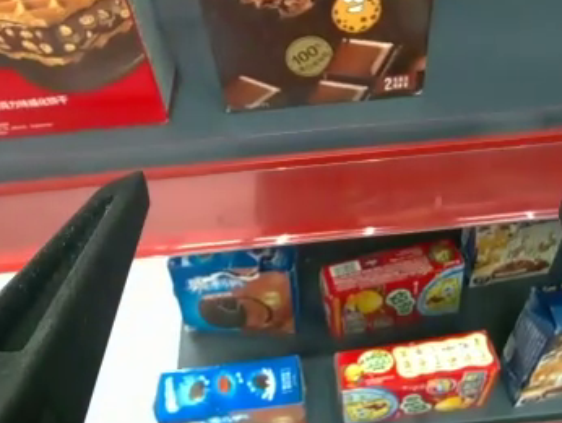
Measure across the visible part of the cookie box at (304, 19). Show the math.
Real size ≈ 9.0 cm
Edges: (205, 19), (431, 19)
Size in pixels = 431 - 205 = 226 px
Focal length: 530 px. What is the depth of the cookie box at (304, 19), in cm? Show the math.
Depth = focal length * real size / size in pixels = 530 * 9.0 / 226 = 21.1 cm
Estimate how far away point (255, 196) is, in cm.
23.2
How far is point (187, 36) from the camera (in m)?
0.281
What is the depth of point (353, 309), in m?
0.561
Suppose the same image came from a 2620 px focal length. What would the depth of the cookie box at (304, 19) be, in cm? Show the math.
Depth = focal length * real size / size in pixels = 2620 * 9.0 / 226 = 104.3 cm
